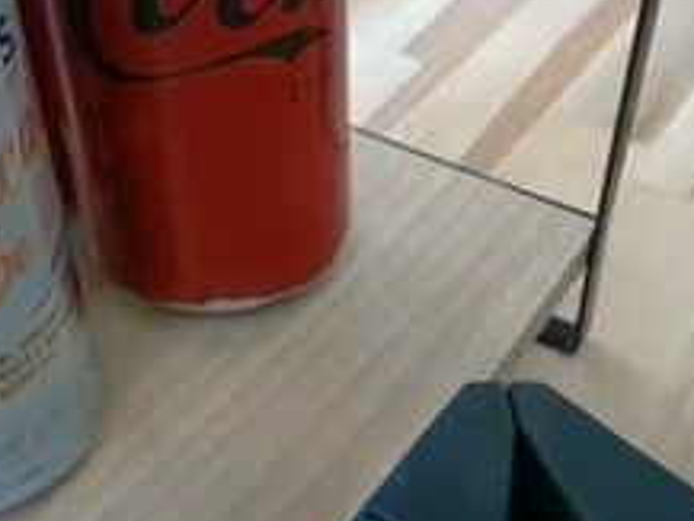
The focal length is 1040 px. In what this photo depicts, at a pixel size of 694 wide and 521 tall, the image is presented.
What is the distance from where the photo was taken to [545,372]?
301 millimetres

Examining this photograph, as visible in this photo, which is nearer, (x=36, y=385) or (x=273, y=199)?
(x=36, y=385)

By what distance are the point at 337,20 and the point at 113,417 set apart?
9.9cm

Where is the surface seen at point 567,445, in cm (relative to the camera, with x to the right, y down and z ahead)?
(1.9, 1.6, 8.7)

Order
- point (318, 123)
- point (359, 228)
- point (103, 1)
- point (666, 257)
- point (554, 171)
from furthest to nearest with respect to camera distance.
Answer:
point (554, 171) → point (666, 257) → point (359, 228) → point (318, 123) → point (103, 1)

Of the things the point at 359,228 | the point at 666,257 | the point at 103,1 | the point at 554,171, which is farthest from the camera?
the point at 554,171

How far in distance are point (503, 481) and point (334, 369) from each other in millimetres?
164

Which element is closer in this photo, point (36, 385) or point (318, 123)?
point (36, 385)

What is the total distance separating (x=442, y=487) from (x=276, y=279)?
0.558 ft

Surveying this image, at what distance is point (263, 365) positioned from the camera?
24.4 cm

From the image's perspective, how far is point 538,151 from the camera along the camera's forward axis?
0.384 m

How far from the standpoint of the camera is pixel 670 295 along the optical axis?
0.325m

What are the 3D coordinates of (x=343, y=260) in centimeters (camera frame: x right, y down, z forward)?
(0.0, 0.0, 27.0)

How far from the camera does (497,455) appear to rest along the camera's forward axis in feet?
0.280

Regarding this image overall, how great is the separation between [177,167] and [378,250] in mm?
71

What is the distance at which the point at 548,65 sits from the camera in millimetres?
430

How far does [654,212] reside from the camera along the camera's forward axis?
35.6cm

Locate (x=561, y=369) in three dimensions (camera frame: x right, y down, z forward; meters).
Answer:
(0.063, 0.032, 0.302)

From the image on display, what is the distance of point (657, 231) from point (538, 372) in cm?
8.0

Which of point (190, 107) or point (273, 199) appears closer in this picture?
point (190, 107)

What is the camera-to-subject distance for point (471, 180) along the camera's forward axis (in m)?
0.296

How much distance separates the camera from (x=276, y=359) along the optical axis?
246 mm

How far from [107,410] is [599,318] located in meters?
0.157
